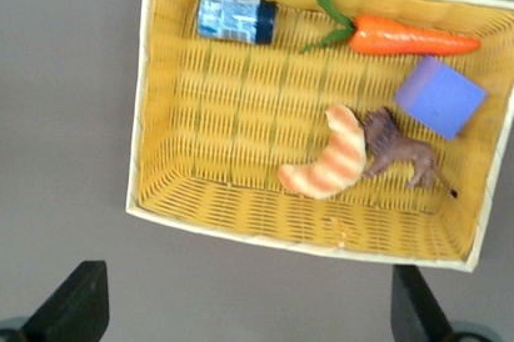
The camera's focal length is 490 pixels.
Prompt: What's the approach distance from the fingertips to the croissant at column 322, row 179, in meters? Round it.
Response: Roughly 0.37m.

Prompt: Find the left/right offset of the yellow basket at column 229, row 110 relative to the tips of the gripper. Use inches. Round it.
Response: Around 2in left.

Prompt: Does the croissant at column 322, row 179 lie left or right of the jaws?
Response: I'm going with right.

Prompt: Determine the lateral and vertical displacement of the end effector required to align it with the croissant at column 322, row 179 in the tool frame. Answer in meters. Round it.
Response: The gripper should go 0.05m right and 0.07m down.

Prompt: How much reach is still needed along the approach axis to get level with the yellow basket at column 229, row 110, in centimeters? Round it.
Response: 40cm from the fingertips.

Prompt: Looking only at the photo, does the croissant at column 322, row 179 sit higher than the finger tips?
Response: Yes.

